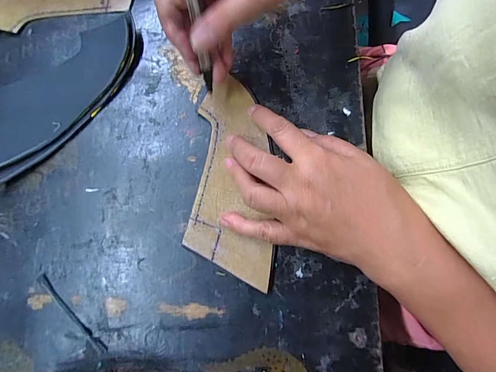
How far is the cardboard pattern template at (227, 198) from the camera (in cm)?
28.3
